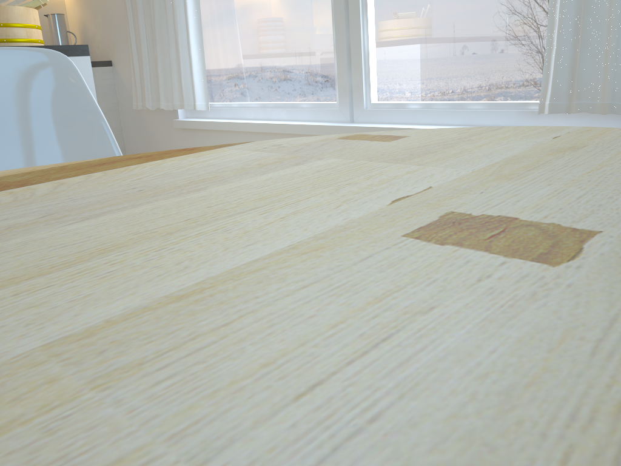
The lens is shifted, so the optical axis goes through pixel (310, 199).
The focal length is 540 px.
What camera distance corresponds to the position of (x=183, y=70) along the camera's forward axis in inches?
122

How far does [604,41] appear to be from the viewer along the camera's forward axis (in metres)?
1.63

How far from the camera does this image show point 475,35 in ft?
6.90

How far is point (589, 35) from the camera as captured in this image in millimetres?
1650

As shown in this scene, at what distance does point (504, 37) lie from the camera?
2030 millimetres

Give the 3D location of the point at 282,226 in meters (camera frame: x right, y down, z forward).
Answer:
(-0.02, 0.02, 0.35)

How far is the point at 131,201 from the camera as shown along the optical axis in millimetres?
451

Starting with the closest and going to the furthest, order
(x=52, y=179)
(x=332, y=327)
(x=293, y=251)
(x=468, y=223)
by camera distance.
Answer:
(x=332, y=327)
(x=293, y=251)
(x=468, y=223)
(x=52, y=179)

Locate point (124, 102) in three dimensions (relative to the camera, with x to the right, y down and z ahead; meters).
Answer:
(-1.34, -0.70, 3.86)

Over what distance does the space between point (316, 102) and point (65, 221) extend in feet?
7.87

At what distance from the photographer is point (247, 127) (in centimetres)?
293

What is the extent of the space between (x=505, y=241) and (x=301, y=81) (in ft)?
8.44

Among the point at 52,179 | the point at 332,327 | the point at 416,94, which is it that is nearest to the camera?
the point at 332,327

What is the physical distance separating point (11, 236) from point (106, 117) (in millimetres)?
3774

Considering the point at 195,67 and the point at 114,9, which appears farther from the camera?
the point at 114,9

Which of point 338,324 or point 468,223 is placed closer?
point 338,324

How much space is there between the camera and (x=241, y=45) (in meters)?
3.03

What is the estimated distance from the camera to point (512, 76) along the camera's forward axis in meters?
2.04

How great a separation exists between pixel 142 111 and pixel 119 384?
3761mm

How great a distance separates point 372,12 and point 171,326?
2376 millimetres

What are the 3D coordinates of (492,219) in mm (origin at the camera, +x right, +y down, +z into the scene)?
(114, 13, 336)

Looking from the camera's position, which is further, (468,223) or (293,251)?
(468,223)

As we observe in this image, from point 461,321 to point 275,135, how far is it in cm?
270
